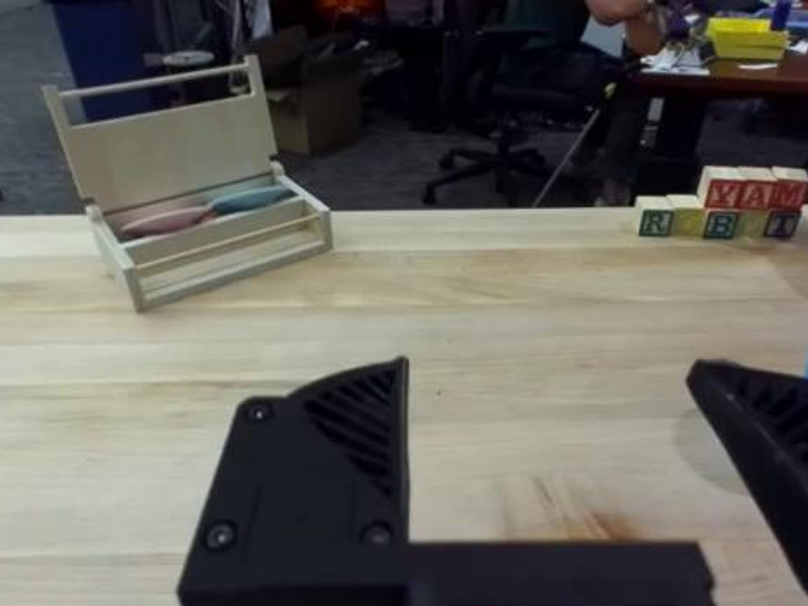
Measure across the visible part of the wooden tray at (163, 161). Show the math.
Physical size ≈ 17.7 cm
Edges: (92, 201), (271, 138)
Size in the image = √((271 - 92)² + (201 - 138)²) = 190 px
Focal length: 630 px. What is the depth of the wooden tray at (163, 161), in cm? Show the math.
Depth = focal length · physical size / size in the image = 630 · 17.7 / 190 = 58.7 cm
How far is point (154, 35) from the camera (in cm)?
312.1
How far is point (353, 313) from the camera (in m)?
0.514
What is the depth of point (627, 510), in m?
0.356
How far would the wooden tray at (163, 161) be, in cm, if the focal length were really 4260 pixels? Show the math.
Depth = focal length · physical size / size in the image = 4260 · 17.7 / 190 = 396.9 cm
